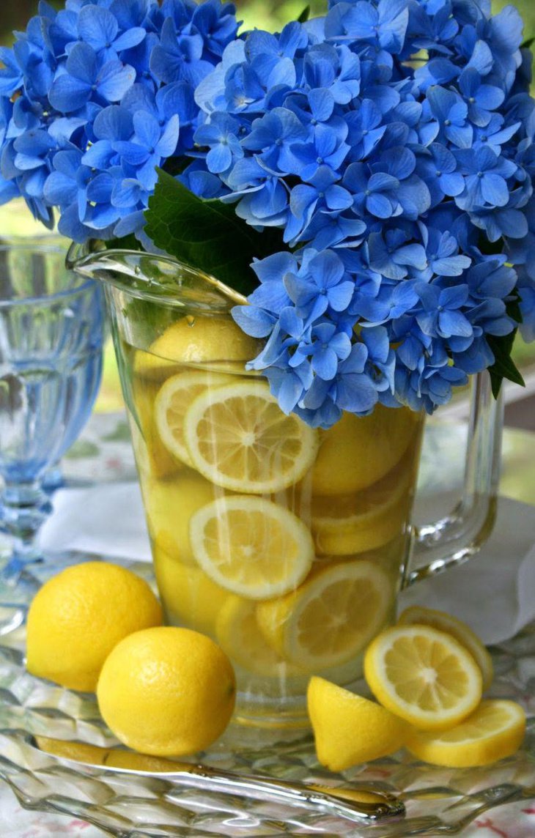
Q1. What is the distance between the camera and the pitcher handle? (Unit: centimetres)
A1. 82.3 cm

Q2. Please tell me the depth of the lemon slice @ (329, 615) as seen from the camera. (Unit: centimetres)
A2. 77.9 cm

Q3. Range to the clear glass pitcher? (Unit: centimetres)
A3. 75.0 cm

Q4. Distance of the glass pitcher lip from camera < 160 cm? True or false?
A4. true

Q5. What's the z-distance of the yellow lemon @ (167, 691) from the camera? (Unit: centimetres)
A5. 74.1 cm

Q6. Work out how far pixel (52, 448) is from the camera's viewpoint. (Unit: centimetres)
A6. 92.3 cm

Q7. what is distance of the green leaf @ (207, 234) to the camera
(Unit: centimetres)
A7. 70.0 cm

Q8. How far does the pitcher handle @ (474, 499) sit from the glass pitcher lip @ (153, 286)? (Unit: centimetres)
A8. 20.9 cm

